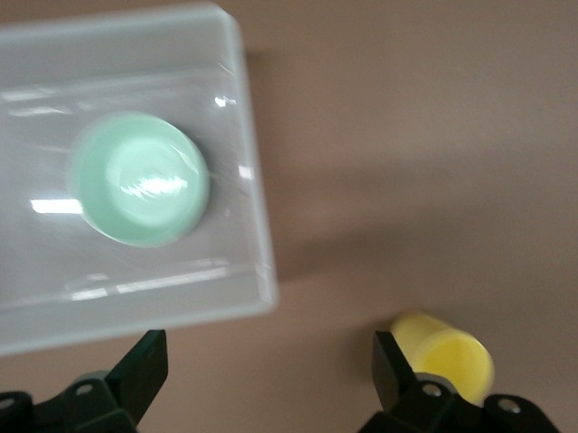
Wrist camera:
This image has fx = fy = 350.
From the camera, how far is the surface at <57, 276>? No need to be exact. Don't use digits.

thirty-six centimetres

how far between the surface at <416, 262> and the cup at <447, 353>
No need to be exact. Don't use digits.

ten centimetres

Let me check the distance from the surface at <228, 153> to the bowl at <140, 177>. No need to be exact. Don't use digits.

nine centimetres

Tell me the distance between the camera and the surface at <391, 16>. No need to be exact. Don't use digits.

thirty-seven centimetres

Checking: how far is the bowl at <140, 177> from my camera right now? No need to be exact. Don't use digits.

thirty-six centimetres

How far is the surface at <258, 334> located from the surface at <391, 16>? No need to be exact. Don't use digits.

thirty-seven centimetres

So which is further, the cup at <447, 353> or the surface at <38, 61>?

the cup at <447, 353>

